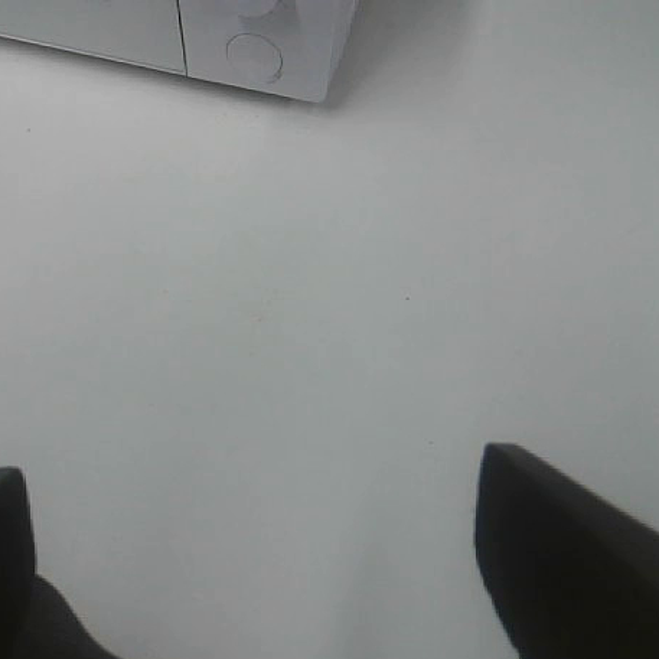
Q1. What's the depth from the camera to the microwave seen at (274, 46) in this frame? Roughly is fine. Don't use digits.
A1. forty-three centimetres

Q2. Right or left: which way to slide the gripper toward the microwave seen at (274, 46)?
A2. right

